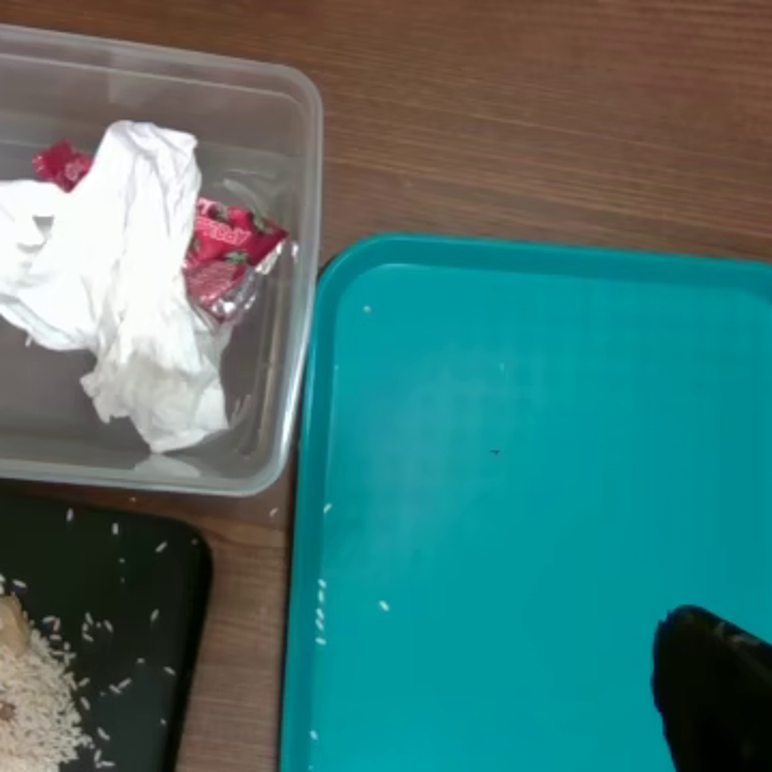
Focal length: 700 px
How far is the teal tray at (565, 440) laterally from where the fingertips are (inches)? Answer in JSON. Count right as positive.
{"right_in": 5.4}

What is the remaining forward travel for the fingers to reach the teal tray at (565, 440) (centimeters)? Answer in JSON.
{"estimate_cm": 27.6}

